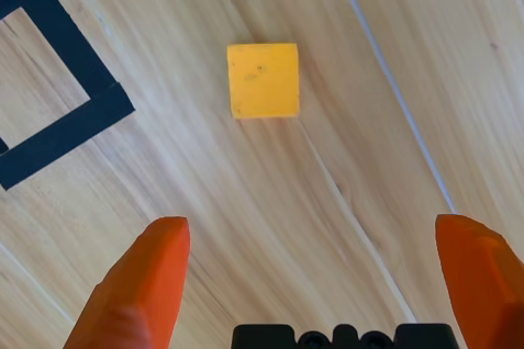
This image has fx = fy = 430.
Query: What depth would a depth sensor at the camera report for the yellow cube, in millimeters? Return JSON.
Result: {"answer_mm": 240}
Query: How broad is the yellow cube, in millimeters? Return JSON.
Result: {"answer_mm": 39}
